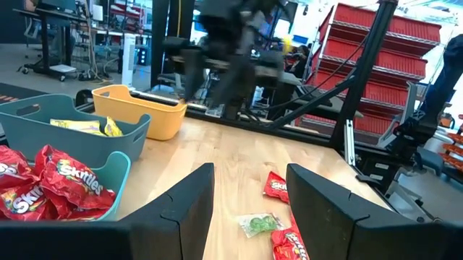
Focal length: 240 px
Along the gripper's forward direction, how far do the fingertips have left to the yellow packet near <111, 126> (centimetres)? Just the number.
28.9
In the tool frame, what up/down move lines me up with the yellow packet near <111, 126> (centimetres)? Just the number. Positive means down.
7.4
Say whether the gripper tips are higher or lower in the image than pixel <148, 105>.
lower
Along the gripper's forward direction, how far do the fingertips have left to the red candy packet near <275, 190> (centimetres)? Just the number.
27.2
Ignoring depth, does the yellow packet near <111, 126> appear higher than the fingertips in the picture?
yes
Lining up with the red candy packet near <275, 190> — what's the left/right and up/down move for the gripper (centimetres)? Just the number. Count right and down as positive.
6.7, 19.1
